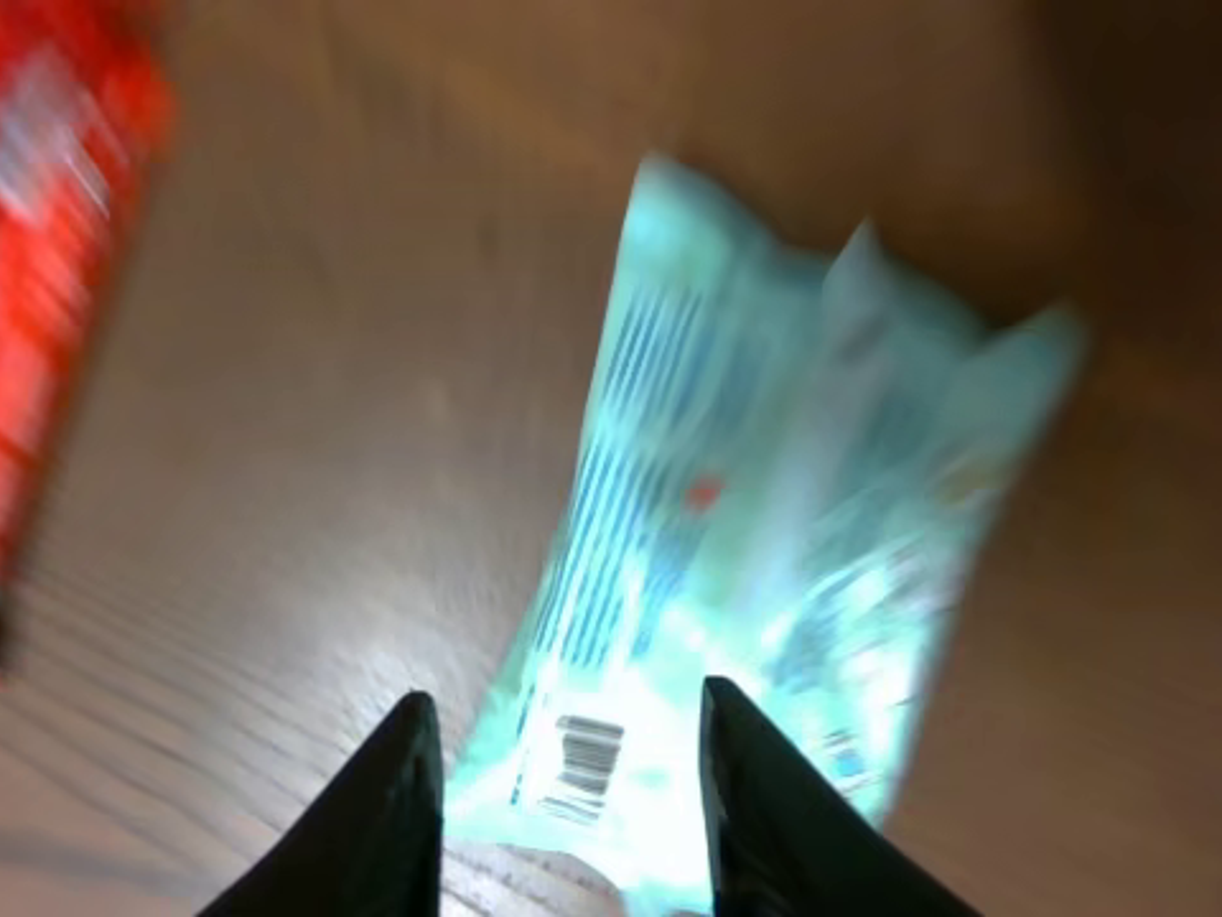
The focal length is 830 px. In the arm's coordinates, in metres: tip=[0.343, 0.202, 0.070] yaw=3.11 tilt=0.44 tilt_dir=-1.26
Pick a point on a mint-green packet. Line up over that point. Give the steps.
Mint-green packet: at (815, 411)
Spot straight below the gripper: (610, 615)
Error right in the picture ≈ 0.040 m
Error up in the picture ≈ 0.042 m
Picture right, in the arm's axes = (cos(yaw), sin(yaw)) = (cos(3.11), sin(3.11)) = (-1.000, 0.032)
Picture up, in the arm's axes = (-sin(yaw), cos(yaw)) = (-0.032, -1.000)
Move = error right * picture right + error up * picture up = 0.040 * (-1.000, 0.032) + 0.042 * (-0.032, -1.000) = (-0.041, -0.041) m
New position = tip + move = (0.343, 0.202) + (-0.041, -0.041) = (0.302, 0.161) m
Distance to move = sqrt((-0.041)^2 + (-0.041)^2) = 0.058 m
Lined up before the move (within 0.02 m)? 0.058 >= 0.02, so no
